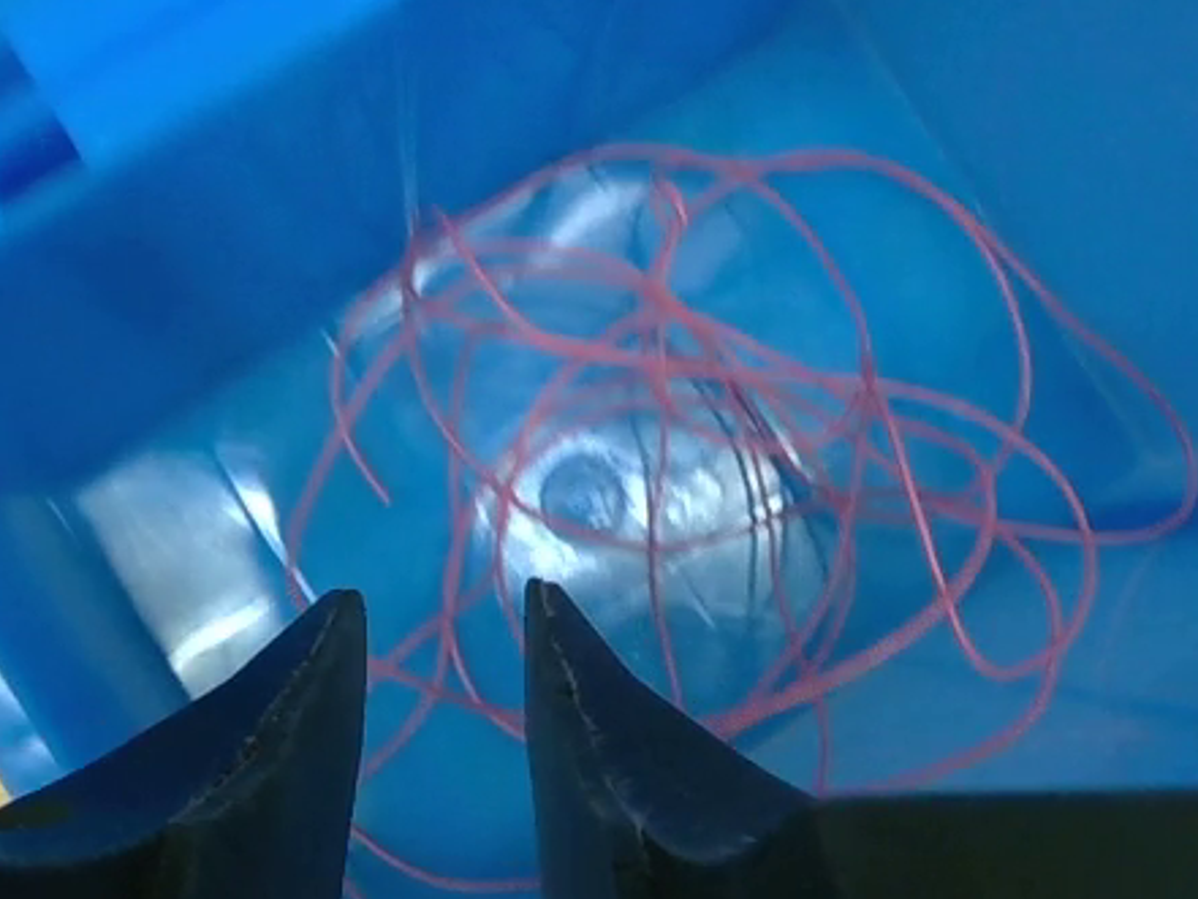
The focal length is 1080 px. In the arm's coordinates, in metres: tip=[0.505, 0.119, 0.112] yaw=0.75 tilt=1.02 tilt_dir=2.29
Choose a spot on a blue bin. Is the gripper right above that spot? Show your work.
Blue bin: at (150, 85)
Spot straight below the gripper: (437, 618)
Error right in the image ≈ -0.034 m
Error up in the image ≈ 0.058 m
Image right, in the arm's axes = (cos(yaw), sin(yaw)) = (cos(0.75), sin(0.75)) = (0.732, 0.682)
Image up, in the arm's axes = (-sin(yaw), cos(yaw)) = (-0.682, 0.732)
Move = error right × image right + error up × image up = -0.034 × (0.732, 0.682) + 0.058 × (-0.682, 0.732) = (-0.064, 0.019) m
Target = tip + move = (0.505, 0.119) + (-0.064, 0.019) = (0.441, 0.138) m
Distance to move = √((-0.064)² + 0.019²) = 0.067 m
Lined up (within 0.02 m)? 0.067 ≥ 0.02, so no
